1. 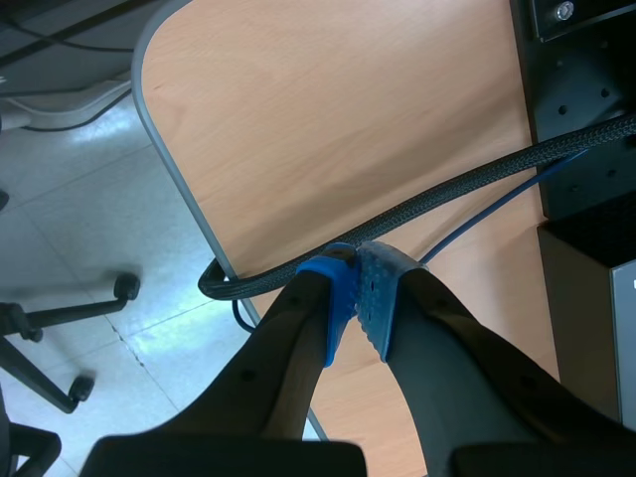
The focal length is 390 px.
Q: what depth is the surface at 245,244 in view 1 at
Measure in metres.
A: 0.288
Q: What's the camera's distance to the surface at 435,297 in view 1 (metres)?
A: 0.093
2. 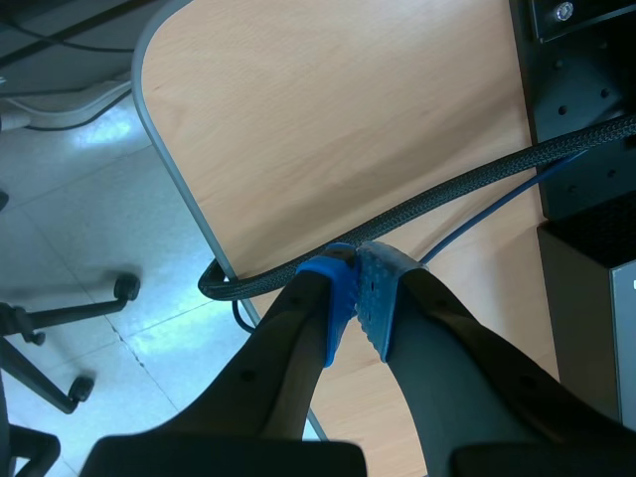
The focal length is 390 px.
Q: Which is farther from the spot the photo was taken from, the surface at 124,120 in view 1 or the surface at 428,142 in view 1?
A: surface at 124,120 in view 1
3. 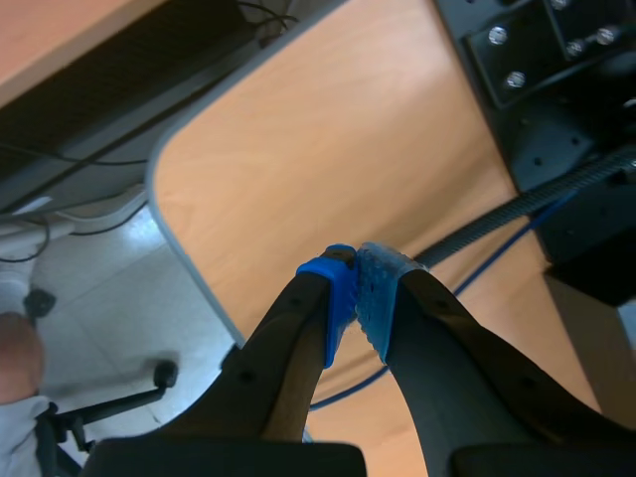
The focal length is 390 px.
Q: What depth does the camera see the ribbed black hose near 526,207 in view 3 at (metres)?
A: 0.258
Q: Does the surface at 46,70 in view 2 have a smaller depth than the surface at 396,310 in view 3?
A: no
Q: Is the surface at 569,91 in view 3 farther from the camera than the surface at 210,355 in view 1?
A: no
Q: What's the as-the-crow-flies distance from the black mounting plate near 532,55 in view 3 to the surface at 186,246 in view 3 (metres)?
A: 0.274
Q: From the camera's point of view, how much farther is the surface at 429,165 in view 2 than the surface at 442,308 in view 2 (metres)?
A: 0.190
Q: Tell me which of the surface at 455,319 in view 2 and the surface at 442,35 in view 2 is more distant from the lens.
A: surface at 442,35 in view 2
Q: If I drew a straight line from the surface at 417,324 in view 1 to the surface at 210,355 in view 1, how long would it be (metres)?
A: 1.155
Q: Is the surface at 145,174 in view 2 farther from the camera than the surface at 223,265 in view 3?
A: yes
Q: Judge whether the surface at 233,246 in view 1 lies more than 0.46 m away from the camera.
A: no
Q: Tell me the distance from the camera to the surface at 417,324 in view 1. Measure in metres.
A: 0.092
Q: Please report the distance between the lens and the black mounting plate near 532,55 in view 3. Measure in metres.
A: 0.258
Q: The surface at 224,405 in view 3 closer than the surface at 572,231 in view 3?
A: yes
